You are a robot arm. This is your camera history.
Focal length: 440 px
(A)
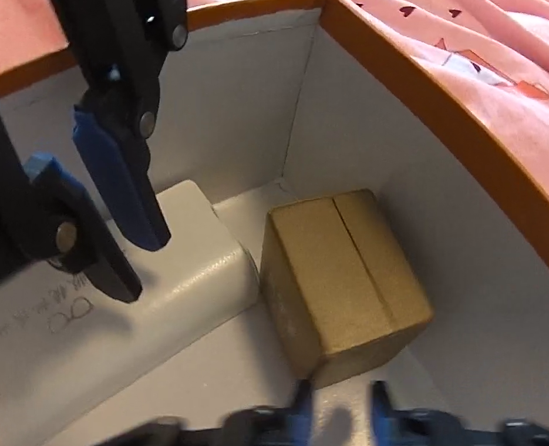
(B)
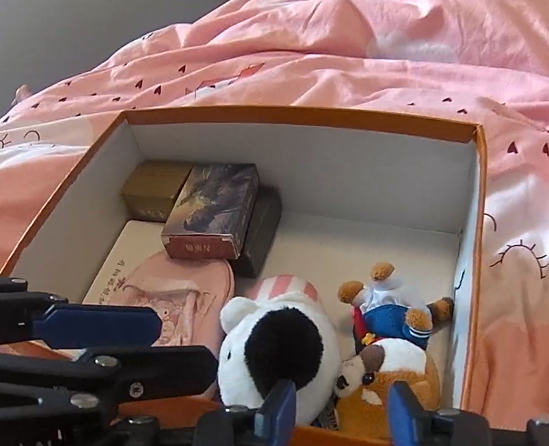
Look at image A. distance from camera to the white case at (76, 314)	161 millimetres
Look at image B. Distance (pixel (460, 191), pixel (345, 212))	103 millimetres
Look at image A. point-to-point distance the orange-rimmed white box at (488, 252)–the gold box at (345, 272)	47 millimetres
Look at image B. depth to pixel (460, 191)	311 millimetres
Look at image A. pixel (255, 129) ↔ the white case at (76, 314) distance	111 millimetres
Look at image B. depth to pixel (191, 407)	188 millimetres
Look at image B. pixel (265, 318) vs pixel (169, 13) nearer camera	pixel (265, 318)
